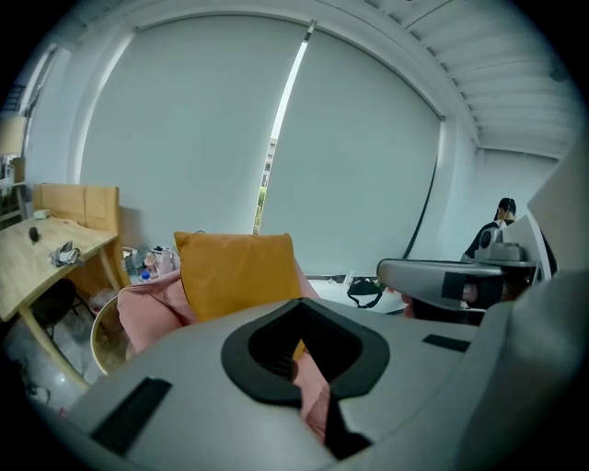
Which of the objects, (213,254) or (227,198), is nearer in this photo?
(213,254)

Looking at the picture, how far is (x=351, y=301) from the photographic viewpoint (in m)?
1.09

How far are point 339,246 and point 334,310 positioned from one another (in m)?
1.08

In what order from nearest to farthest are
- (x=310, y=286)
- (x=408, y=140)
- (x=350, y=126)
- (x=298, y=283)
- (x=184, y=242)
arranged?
1. (x=184, y=242)
2. (x=298, y=283)
3. (x=310, y=286)
4. (x=350, y=126)
5. (x=408, y=140)

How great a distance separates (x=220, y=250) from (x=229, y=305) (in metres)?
0.12

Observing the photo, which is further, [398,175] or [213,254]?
[398,175]

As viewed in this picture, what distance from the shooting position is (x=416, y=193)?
1.16 meters

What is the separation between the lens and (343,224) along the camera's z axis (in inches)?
41.52

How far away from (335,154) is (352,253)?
83.2 centimetres

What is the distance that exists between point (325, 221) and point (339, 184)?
28.6cm

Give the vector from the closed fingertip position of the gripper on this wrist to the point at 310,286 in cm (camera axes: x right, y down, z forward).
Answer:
(6.0, 18.6, 48.5)

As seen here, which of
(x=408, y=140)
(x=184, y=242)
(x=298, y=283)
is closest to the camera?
(x=184, y=242)

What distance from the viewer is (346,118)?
0.78m

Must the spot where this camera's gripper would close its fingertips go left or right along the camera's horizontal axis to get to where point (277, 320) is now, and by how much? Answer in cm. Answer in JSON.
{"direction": "left", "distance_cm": 1.9}

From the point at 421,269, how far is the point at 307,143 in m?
0.94

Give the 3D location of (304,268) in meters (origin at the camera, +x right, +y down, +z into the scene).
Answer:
(0.070, 0.284, 1.103)

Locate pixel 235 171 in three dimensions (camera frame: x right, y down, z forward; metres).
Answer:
(-0.372, -0.382, 0.771)

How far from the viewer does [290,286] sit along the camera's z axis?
1.407ft

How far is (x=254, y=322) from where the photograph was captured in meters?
0.07

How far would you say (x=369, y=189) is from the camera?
100.7cm

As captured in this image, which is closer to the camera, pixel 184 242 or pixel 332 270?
pixel 184 242

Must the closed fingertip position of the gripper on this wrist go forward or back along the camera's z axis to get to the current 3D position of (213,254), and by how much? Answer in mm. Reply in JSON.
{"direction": "forward", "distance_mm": 160}

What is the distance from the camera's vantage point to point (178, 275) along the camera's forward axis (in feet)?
0.96

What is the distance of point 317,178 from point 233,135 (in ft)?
1.97

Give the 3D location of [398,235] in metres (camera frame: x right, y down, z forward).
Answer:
(1.084, 0.018, 1.267)

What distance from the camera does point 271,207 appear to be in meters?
0.88

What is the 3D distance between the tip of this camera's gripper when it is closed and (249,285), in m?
0.24
